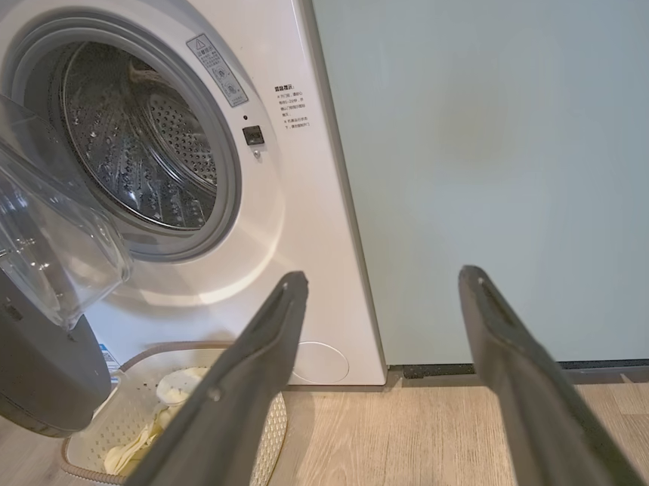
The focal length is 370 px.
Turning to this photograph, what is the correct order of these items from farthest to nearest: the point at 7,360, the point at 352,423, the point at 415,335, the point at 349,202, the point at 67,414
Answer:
the point at 352,423 > the point at 415,335 > the point at 349,202 > the point at 67,414 > the point at 7,360

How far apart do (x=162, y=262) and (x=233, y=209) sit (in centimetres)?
17.2

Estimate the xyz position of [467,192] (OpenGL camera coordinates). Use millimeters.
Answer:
(167, 59, -414)

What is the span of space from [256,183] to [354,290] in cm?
20.0

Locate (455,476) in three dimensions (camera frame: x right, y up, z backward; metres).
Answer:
(0.185, -0.336, -0.507)

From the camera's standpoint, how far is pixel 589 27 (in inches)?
11.82

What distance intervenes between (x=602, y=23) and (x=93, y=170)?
2.356 ft

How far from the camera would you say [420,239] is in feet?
1.51

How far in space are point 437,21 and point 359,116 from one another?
0.396 feet

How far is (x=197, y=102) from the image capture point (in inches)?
17.65

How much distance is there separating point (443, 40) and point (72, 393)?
455 millimetres

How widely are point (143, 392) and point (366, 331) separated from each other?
40.8cm

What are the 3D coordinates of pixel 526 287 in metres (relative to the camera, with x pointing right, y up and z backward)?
(0.273, -0.062, -0.467)

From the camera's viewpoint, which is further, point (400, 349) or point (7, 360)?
point (400, 349)

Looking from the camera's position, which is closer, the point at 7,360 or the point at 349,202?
the point at 7,360

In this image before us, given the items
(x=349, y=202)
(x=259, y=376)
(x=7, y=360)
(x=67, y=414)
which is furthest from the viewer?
(x=349, y=202)

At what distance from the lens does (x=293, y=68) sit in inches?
15.16

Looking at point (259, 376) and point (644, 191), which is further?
point (644, 191)

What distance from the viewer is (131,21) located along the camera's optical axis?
418 millimetres

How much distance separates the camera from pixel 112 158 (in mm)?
670

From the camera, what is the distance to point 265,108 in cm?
41.8

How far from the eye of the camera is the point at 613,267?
16.62 inches

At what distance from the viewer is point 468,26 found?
1.069 ft
